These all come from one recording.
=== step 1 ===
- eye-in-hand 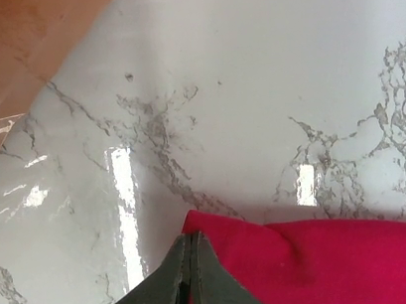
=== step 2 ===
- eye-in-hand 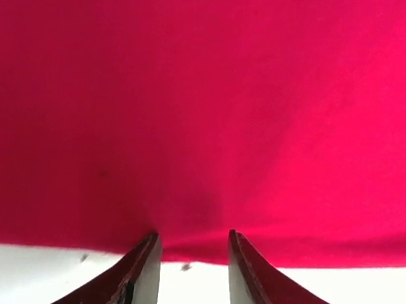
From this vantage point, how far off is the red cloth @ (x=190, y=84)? 12.9 centimeters
